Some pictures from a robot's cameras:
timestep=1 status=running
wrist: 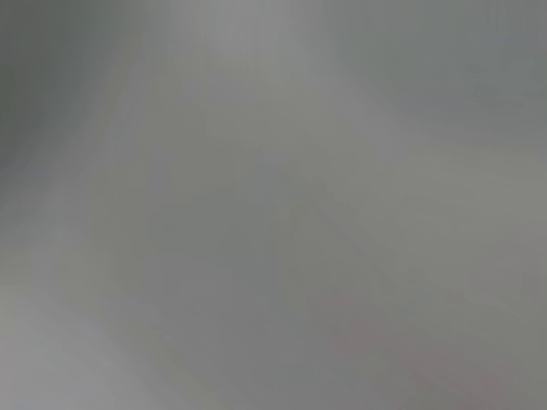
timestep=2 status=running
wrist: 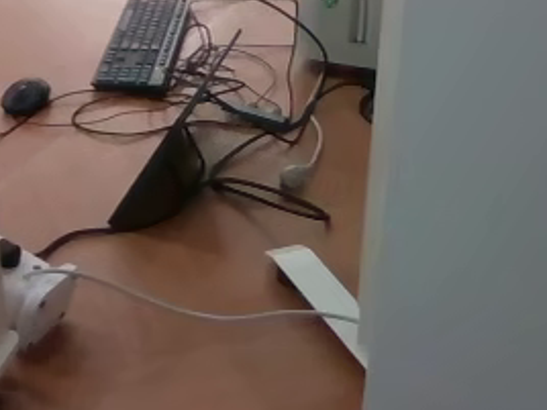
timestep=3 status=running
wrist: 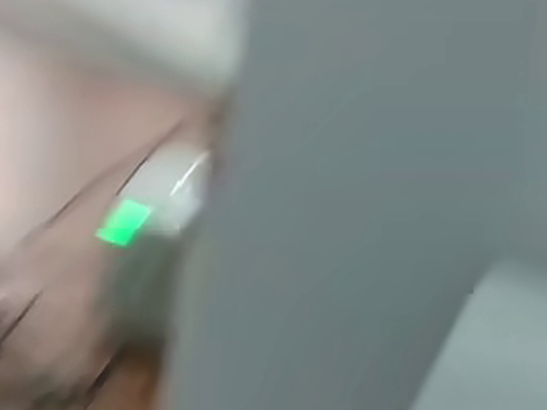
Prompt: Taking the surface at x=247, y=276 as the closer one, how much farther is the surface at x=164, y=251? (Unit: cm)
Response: 163.7

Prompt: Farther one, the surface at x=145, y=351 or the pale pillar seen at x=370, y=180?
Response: surface at x=145, y=351

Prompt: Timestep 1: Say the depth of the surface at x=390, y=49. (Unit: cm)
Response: 31.3

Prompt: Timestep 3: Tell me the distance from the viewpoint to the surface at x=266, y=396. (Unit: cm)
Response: 81.2

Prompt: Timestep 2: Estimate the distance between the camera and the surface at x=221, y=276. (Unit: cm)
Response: 182.3

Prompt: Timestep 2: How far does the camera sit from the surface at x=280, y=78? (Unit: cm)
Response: 241.5

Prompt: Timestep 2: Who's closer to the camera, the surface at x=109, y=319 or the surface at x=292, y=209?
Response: surface at x=109, y=319

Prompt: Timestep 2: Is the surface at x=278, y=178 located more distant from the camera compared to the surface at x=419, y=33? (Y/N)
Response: Y.

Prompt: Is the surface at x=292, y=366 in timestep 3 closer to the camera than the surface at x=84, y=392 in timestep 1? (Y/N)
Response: N.

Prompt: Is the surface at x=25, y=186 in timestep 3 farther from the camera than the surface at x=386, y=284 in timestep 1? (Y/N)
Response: Y.

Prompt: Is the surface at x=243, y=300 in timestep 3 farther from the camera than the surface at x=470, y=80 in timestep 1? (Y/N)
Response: Y.

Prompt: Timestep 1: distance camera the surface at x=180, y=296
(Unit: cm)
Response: 29.3

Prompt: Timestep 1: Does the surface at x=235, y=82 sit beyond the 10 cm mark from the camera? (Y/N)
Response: Y.

